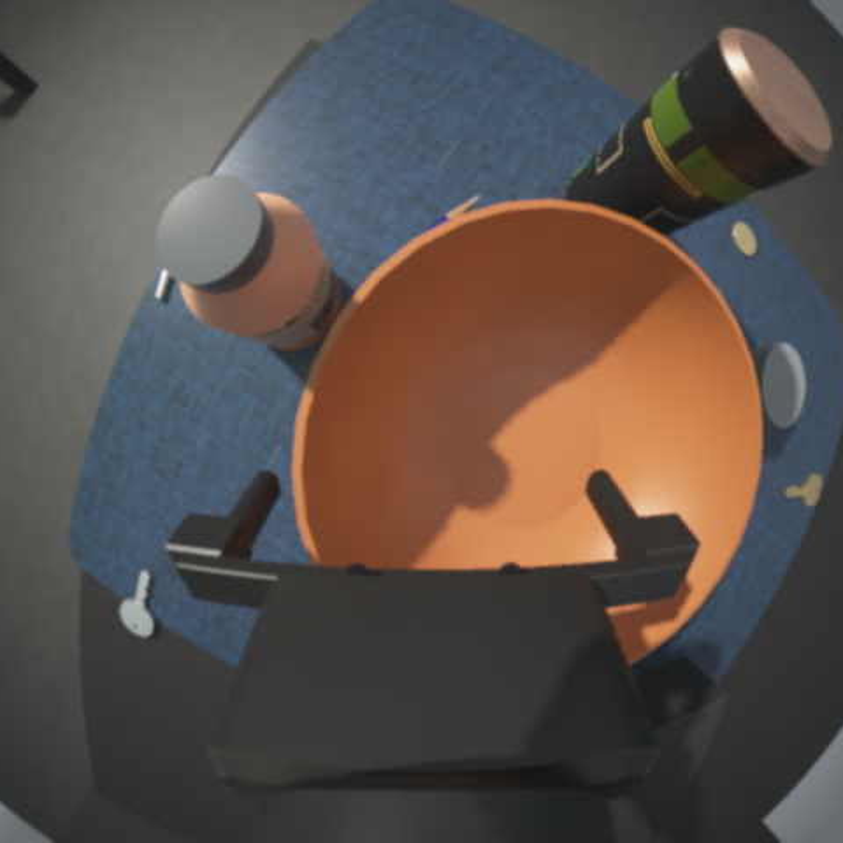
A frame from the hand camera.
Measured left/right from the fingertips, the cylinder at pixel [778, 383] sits 21.9 centimetres right.
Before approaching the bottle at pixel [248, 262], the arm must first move 4.5 centimetres left and 7.6 centimetres up.
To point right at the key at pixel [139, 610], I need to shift 17.3 centimetres left and 9.8 centimetres down.
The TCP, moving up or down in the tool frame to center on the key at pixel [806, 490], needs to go 6.7 centimetres down.
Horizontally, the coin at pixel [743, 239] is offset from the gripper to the right.
